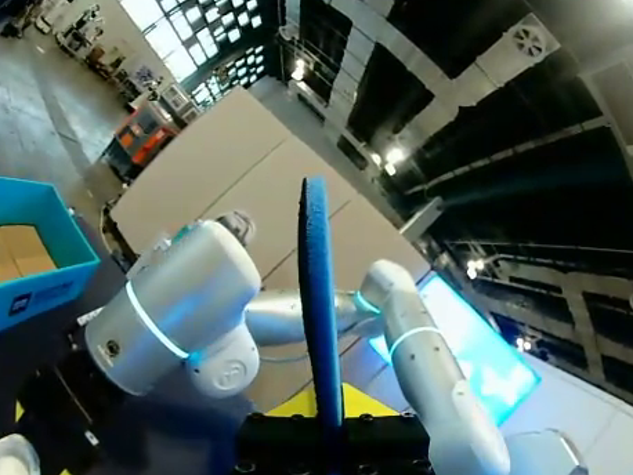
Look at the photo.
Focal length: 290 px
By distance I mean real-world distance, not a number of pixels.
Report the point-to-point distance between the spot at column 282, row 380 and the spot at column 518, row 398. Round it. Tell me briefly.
Roughly 1.7m.
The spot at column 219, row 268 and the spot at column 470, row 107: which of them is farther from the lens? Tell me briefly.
My answer is the spot at column 470, row 107.
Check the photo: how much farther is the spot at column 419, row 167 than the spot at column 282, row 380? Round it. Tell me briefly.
It's 5.2m farther away.
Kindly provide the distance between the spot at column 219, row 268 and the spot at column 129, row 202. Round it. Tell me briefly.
Roughly 2.6m.
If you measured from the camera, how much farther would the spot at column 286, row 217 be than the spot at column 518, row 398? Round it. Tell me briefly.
About 1.0m.
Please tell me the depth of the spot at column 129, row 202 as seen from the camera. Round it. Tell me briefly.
About 2.3m.
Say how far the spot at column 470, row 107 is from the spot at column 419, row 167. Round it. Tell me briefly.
Approximately 2.7m.
